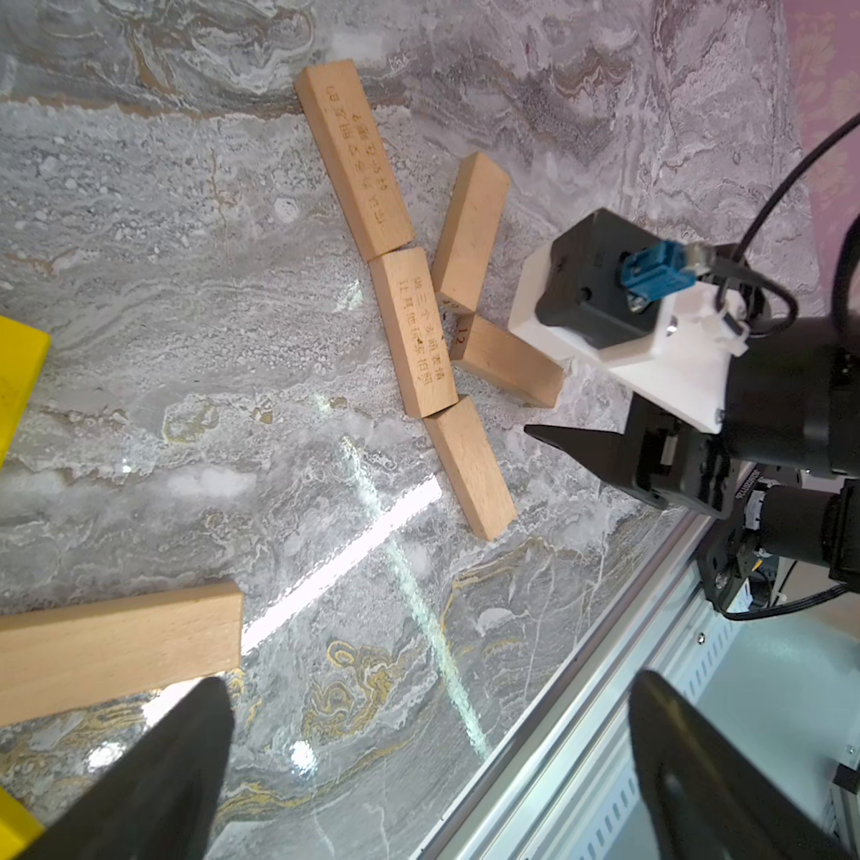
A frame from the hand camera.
Determine the axial distance between the fingertips and the blue plug @ <656, 272>. Tell me briefly.
Answer:
Approx. 78 mm.
Where does the blue plug @ <656, 272> sit laterally compared with the fingertips? Tell me briefly.
Answer:
65 mm right, roughly.
What vertical jog, in the tool frame, puts the fingertips in line with the blue plug @ <656, 272>? Tell me briefly.
Answer:
Target offset 62 mm up.
